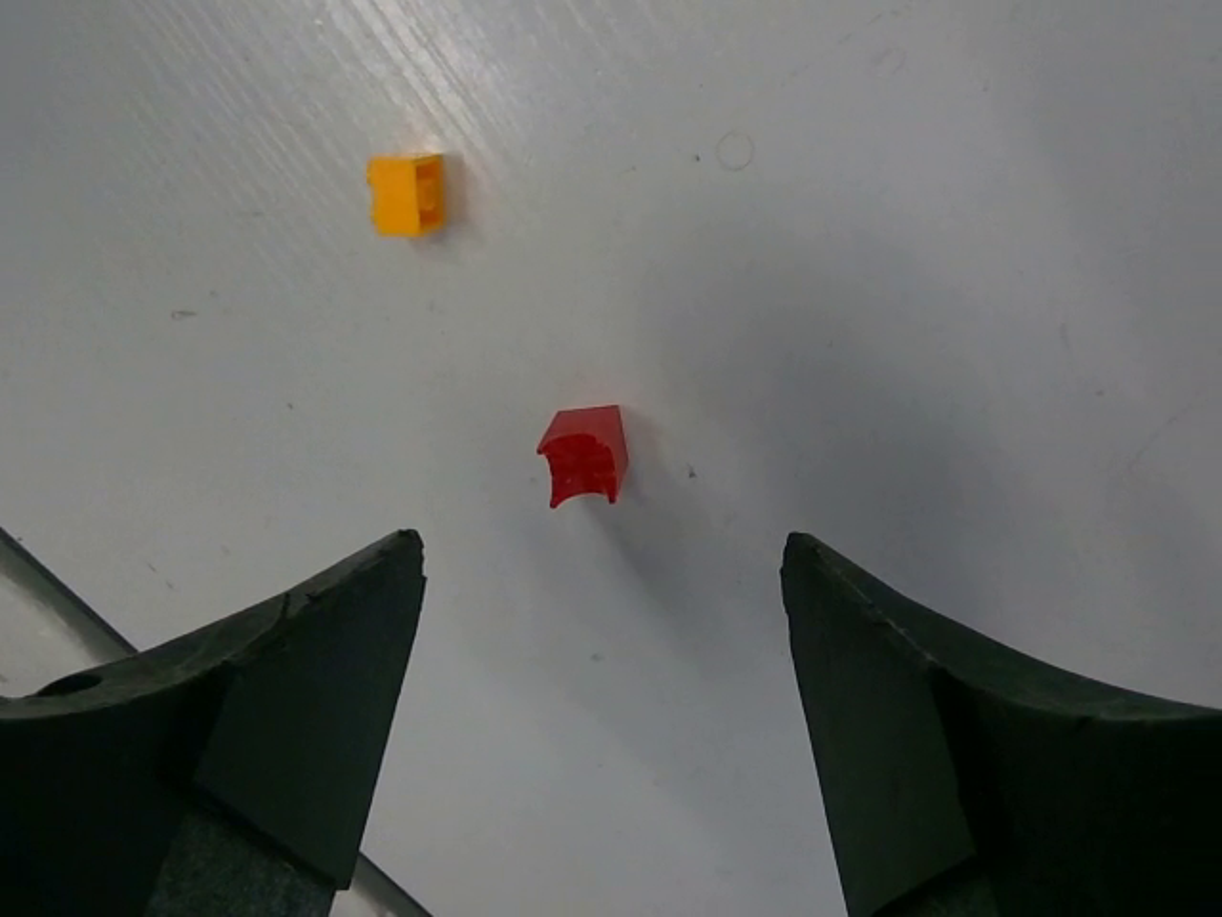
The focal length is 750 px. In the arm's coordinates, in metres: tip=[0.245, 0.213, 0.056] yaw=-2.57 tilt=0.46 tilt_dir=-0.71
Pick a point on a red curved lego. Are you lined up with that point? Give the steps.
Red curved lego: pixel (583, 455)
Spot straight below the gripper: (624, 476)
Offset right in the image ≈ -0.010 m
Offset up in the image ≈ 0.005 m
Image right, in the arm's axes = (cos(yaw), sin(yaw)) = (cos(-2.57), sin(-2.57)) = (-0.841, -0.541)
Image up, in the arm's axes = (-sin(yaw), cos(yaw)) = (0.541, -0.841)
Move = offset right × image right + offset up × image up = -0.010 × (-0.841, -0.541) + 0.005 × (0.541, -0.841) = (0.011, 0.001) m
Goal = tip + move = (0.245, 0.213) + (0.011, 0.001) = (0.256, 0.214) m
Length of the move = √(0.011² + 0.001²) = 0.011 m
Lined up (within 0.02 m)? 0.011 < 0.02, so yes
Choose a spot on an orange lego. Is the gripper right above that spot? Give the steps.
Orange lego: pixel (407, 193)
Spot straight below the gripper: (624, 476)
Offset right in the image ≈ -0.046 m
Offset up in the image ≈ 0.063 m
Image right, in the arm's axes = (cos(yaw), sin(yaw)) = (cos(-2.57), sin(-2.57)) = (-0.841, -0.541)
Image up, in the arm's axes = (-sin(yaw), cos(yaw)) = (0.541, -0.841)
Move = offset right × image right + offset up × image up = -0.046 × (-0.841, -0.541) + 0.063 × (0.541, -0.841) = (0.073, -0.028) m
Goal = tip + move = (0.245, 0.213) + (0.073, -0.028) = (0.318, 0.185) m
Length of the move = √(0.073² + (-0.028)²) = 0.078 m
Lined up (within 0.02 m)? 0.078 ≥ 0.02, so no
